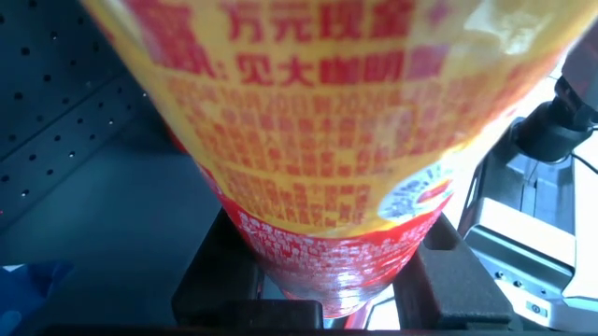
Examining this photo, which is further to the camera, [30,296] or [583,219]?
[583,219]

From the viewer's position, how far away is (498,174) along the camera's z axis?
41.5 centimetres

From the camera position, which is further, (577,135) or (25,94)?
(577,135)

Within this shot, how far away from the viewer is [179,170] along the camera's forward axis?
1.015 ft

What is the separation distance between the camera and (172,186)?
29.8 cm

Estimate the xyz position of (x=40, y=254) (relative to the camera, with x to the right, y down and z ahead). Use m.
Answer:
(-0.211, 0.068, 0.247)

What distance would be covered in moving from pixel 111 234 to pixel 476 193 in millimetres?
425

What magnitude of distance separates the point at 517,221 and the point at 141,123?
1.489 ft

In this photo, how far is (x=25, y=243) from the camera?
248 mm

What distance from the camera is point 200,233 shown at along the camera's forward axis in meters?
0.275

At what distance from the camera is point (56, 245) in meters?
0.254

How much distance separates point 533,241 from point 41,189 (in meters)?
0.519

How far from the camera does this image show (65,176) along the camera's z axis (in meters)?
0.286

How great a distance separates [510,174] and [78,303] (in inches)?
19.89

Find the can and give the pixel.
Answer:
(318, 168)

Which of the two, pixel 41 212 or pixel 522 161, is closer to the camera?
pixel 41 212

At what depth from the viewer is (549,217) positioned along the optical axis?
1.253ft

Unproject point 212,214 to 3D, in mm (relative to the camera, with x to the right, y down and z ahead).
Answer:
(-81, 40, 287)
